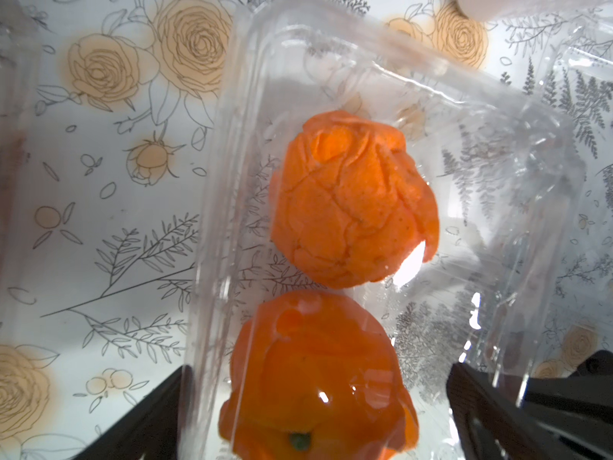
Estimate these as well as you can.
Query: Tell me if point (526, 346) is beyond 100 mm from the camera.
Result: yes
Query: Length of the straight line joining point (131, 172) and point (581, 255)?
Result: 299 mm
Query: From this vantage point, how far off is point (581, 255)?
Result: 186 mm
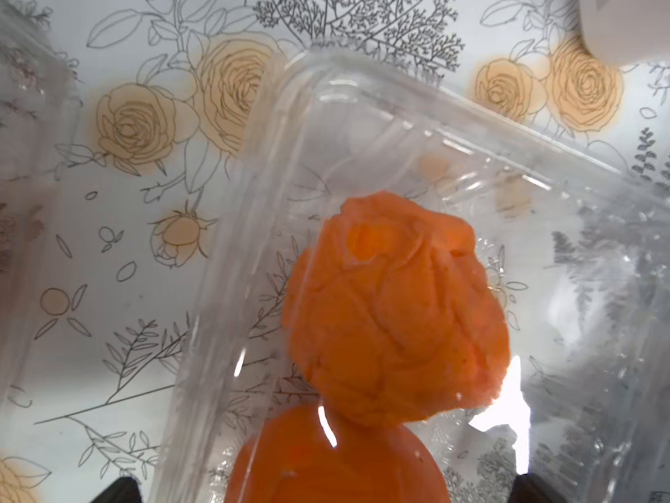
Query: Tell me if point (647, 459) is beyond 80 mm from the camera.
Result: yes
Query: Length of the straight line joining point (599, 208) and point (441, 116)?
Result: 85 mm
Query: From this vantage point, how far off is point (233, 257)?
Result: 142 mm
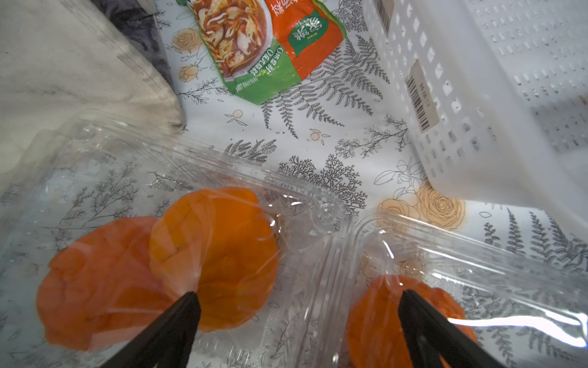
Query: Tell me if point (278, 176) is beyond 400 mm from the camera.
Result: no
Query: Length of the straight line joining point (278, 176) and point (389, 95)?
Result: 126 mm
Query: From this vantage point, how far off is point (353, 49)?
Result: 206 mm
